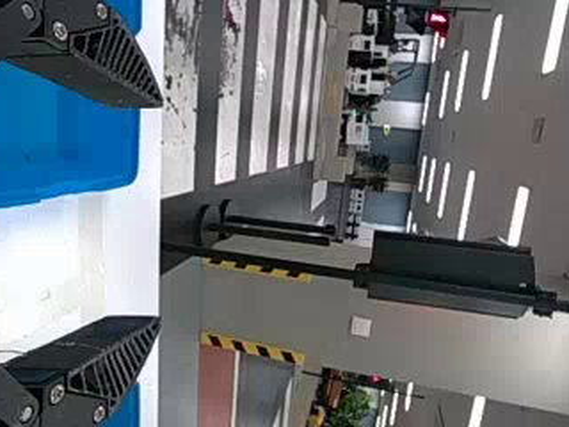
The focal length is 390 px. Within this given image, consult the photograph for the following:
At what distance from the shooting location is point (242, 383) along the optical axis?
13.495 feet

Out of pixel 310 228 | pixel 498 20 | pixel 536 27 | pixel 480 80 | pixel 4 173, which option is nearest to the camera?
pixel 4 173

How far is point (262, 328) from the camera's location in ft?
8.993

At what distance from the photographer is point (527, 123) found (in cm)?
417.1

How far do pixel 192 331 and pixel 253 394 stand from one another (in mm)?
2233

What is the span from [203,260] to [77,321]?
220.6cm

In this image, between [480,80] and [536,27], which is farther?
[480,80]

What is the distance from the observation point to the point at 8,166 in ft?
1.396

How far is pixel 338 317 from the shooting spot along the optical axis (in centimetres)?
258.8

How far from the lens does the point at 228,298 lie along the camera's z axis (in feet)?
9.070

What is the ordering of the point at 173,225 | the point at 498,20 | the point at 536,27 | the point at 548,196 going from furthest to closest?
the point at 498,20, the point at 536,27, the point at 548,196, the point at 173,225

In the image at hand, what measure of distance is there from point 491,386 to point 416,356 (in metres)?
0.502

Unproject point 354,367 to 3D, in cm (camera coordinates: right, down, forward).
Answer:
(48.3, 105.8, 262.3)

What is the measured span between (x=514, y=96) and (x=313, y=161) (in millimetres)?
3162

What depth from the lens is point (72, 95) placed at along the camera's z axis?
500 mm

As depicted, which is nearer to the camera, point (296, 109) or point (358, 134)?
point (296, 109)

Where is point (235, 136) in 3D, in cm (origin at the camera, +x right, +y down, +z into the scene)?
(-38.6, -61.5, 307.3)

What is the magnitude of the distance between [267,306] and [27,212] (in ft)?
7.656

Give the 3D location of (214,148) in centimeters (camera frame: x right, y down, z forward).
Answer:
(-49.1, -45.7, 272.6)

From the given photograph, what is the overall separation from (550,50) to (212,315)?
13.343 ft

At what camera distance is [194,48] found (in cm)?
226.8

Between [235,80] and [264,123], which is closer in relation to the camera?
[235,80]

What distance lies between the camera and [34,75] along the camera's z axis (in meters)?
0.448
